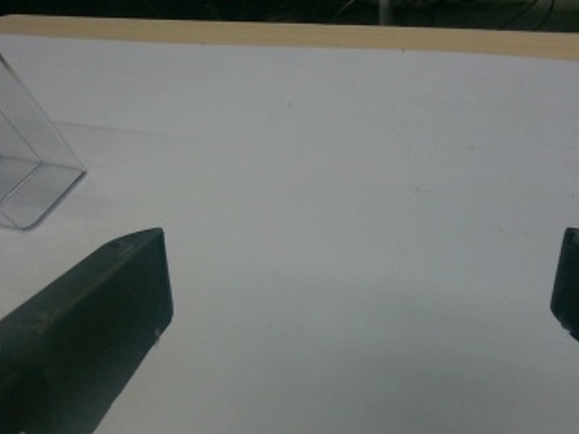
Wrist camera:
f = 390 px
<question>Depth estimate for the spot at pixel (545, 163), please. I need it in cm. Reply in plain English.</question>
<answer>23.1 centimeters, roughly.</answer>
<question>Depth estimate for the spot at pixel (540, 317), please. I need it in cm. Reply in plain English.</question>
<answer>17.2 centimeters, roughly.</answer>
<question>Depth estimate for the spot at pixel (455, 328), please. I need it in cm. Reply in plain English.</question>
<answer>17.6 centimeters, roughly.</answer>
<question>Depth estimate for the spot at pixel (259, 93), please. I need it in cm. Reply in plain English.</question>
<answer>32.8 centimeters, roughly.</answer>
